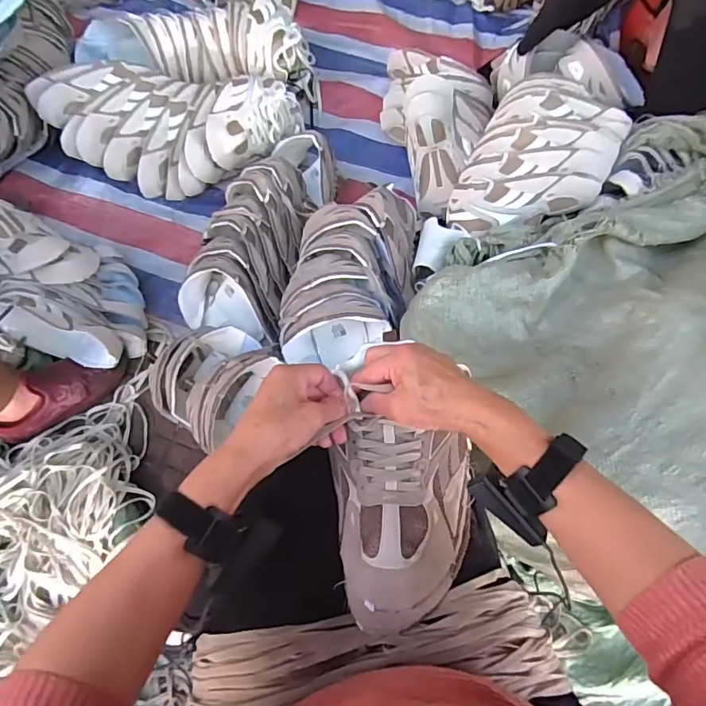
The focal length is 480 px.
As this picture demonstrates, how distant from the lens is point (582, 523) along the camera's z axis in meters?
0.338

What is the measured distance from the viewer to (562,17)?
2.773ft

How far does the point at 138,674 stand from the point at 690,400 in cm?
61.9

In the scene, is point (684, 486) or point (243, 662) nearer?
point (243, 662)

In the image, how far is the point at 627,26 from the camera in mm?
1014

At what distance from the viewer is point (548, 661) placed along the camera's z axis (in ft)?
1.398

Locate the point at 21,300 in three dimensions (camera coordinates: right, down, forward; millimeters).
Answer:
(-515, -82, 750)

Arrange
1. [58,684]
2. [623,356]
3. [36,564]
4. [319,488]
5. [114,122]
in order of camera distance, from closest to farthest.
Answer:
1. [58,684]
2. [319,488]
3. [623,356]
4. [36,564]
5. [114,122]

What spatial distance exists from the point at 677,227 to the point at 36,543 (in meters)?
1.055

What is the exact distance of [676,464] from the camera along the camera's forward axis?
556mm

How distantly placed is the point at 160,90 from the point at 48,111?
0.202 meters

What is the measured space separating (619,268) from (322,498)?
540mm

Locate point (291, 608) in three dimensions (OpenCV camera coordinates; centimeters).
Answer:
(-6.1, 25.2, 47.7)

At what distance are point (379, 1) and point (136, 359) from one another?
3.132ft

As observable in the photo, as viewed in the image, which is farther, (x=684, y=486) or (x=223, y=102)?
(x=223, y=102)

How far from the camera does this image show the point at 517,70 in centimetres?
92.6

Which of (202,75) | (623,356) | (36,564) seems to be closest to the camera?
(623,356)

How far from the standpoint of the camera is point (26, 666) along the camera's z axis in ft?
0.926

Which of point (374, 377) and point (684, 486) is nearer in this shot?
point (374, 377)

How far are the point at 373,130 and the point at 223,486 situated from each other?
0.883 metres

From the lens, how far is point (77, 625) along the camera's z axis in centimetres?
29.7

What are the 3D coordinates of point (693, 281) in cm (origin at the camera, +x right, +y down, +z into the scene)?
(45.5, -9.6, 64.6)

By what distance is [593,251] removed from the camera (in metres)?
0.728
